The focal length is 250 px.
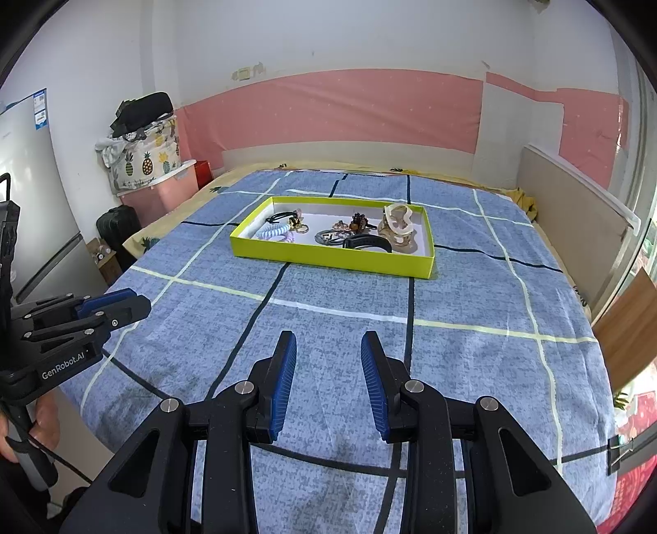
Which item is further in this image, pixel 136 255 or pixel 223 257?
pixel 136 255

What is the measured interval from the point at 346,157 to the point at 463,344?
1466 mm

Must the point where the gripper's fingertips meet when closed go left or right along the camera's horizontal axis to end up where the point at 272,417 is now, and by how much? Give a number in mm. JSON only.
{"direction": "left", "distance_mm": 18}

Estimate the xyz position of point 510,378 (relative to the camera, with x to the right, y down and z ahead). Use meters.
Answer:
(0.181, 0.101, 0.185)

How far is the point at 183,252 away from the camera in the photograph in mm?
378

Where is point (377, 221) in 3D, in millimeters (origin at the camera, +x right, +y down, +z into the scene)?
(86, -93, 420)

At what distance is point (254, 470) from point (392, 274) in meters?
0.261

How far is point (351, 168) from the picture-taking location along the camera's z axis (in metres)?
1.437

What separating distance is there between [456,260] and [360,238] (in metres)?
0.143

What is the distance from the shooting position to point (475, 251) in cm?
34.3

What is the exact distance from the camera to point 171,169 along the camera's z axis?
4.012 feet

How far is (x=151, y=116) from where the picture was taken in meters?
0.966

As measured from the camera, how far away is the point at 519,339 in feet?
0.714

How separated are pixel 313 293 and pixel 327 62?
1.479 meters

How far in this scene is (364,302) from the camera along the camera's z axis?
27.9cm

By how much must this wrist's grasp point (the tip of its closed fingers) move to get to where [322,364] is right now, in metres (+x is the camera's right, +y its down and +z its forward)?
(-0.005, 0.044, 0.091)

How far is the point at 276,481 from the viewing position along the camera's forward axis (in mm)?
133

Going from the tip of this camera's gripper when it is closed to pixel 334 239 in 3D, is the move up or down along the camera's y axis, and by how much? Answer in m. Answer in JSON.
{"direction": "up", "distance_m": 0.090}

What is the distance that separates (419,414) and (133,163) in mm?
1607

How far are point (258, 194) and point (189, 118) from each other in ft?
5.639

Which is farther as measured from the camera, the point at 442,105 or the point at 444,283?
the point at 442,105

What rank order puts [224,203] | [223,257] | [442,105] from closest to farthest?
[223,257], [224,203], [442,105]

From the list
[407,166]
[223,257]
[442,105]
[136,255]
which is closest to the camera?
[223,257]

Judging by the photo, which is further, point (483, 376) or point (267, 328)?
point (267, 328)

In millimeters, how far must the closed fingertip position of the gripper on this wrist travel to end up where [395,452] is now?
110

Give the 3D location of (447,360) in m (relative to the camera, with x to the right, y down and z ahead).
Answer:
(0.115, 0.081, 0.213)

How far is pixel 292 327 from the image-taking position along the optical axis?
9.89 inches
